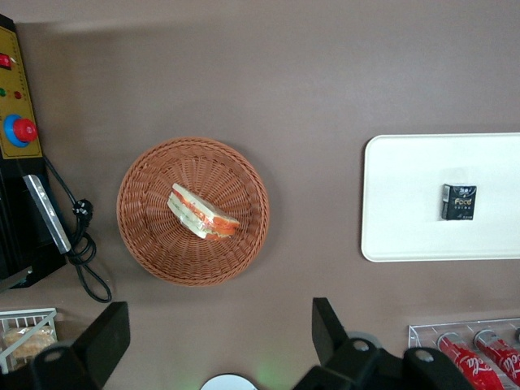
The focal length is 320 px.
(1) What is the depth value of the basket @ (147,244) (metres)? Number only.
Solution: 0.636
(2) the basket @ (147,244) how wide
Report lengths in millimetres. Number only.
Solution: 290
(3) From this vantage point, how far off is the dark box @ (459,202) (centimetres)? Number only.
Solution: 62.9
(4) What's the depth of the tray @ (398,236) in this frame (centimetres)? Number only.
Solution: 66.8
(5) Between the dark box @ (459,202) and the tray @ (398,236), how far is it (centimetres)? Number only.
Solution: 13.4
